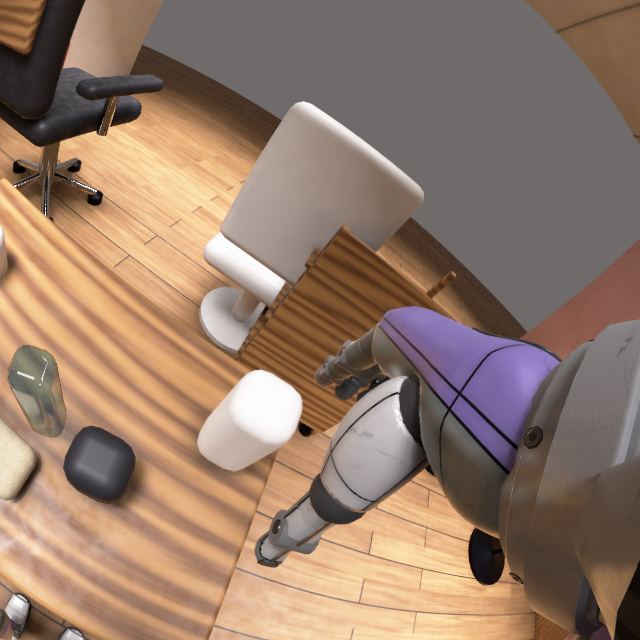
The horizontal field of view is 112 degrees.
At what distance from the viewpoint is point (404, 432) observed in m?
0.08

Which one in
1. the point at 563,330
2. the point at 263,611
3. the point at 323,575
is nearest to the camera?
the point at 263,611

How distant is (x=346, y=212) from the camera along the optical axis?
36.29 inches

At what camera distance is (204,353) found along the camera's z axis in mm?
581

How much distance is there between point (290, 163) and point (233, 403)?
2.447ft

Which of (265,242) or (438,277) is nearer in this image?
(265,242)

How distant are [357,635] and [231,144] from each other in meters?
4.03

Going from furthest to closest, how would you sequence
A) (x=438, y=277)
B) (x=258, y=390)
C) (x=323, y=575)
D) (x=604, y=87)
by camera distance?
(x=438, y=277)
(x=604, y=87)
(x=323, y=575)
(x=258, y=390)

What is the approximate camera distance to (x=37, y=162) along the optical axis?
1.40 metres

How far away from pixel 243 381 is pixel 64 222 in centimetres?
173.6

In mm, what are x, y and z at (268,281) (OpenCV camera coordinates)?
(-196, -146, 1222)

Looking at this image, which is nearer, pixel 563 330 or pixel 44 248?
pixel 44 248

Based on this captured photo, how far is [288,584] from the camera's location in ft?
3.31

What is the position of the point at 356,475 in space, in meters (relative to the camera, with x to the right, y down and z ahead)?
(0.011, 0.046, 0.088)

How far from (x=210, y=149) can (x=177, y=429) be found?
9.869ft

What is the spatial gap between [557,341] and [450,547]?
2912 millimetres

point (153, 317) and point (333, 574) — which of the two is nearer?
point (153, 317)

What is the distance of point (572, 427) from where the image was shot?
0.04 meters

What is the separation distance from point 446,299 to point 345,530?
316.0cm

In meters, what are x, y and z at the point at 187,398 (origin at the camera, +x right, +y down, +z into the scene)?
(-0.223, 0.132, 0.508)

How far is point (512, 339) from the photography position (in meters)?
0.08

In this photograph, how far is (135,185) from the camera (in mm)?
1844

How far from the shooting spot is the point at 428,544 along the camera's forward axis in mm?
1490
